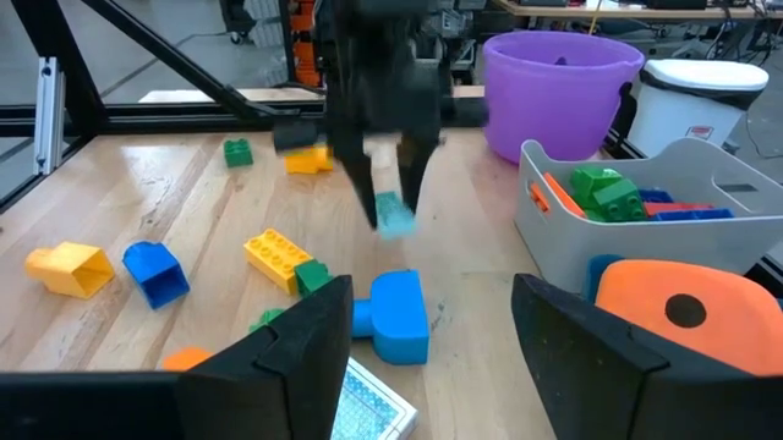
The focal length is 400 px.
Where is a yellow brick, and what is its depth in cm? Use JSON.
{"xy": [273, 254], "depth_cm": 34.0}
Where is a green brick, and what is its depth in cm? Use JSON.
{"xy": [311, 270], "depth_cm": 30.9}
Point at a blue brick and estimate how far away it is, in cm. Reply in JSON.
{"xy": [151, 263], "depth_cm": 31.2}
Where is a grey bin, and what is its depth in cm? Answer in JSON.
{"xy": [724, 243], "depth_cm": 30.0}
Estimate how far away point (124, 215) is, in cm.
41.6
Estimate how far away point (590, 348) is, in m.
0.070
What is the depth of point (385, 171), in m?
0.495
